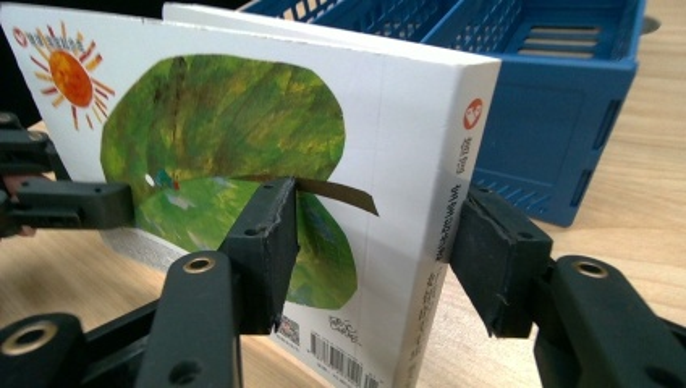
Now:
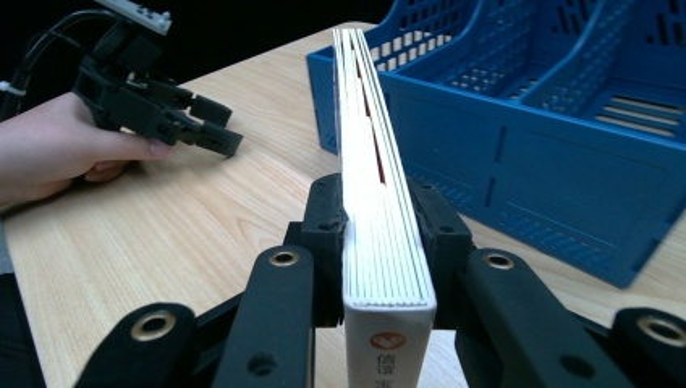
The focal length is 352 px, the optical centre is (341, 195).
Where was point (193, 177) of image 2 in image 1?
hidden
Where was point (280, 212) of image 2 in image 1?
hidden
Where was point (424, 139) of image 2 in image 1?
hidden
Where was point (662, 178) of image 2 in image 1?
[580, 103]
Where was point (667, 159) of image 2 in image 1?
[581, 80]
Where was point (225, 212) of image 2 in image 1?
hidden
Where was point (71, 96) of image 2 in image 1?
out of view
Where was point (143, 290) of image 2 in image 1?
hidden
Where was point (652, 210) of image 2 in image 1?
[578, 140]
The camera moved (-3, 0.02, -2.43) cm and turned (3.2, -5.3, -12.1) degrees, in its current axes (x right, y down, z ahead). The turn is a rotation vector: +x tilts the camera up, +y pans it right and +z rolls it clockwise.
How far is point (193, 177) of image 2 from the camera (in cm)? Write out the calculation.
Match in image 1: hidden, so can't triangulate
Depth ≈ 32.4 cm
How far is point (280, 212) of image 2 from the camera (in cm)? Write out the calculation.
Match in image 1: hidden, so can't triangulate
Depth ≈ 27.4 cm
